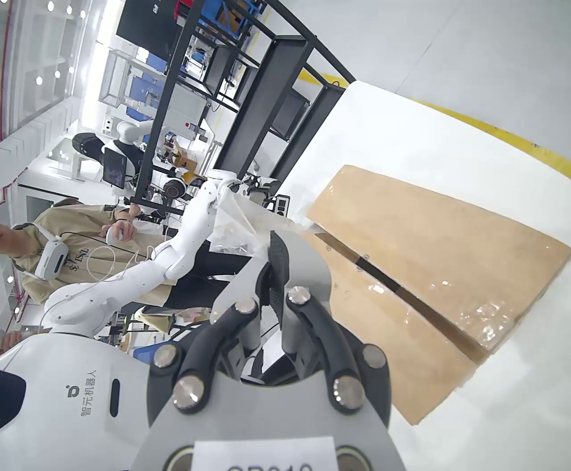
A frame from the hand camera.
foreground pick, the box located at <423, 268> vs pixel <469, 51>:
box located at <423, 268>
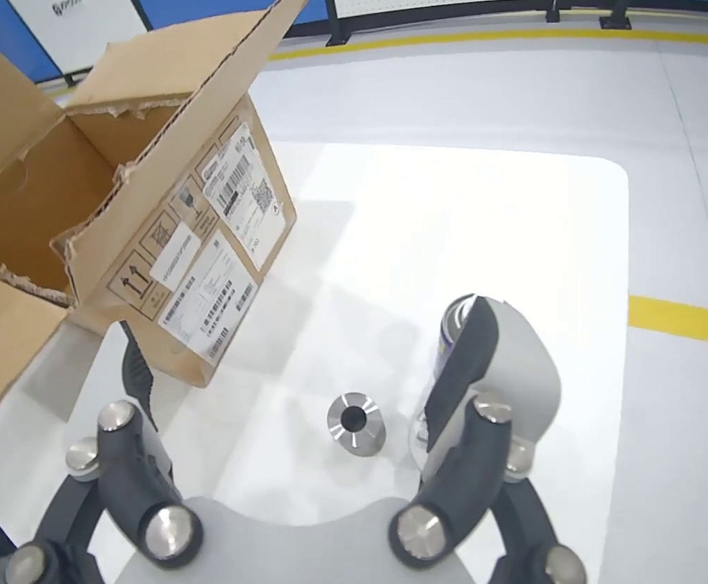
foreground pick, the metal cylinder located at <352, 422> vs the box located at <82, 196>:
metal cylinder
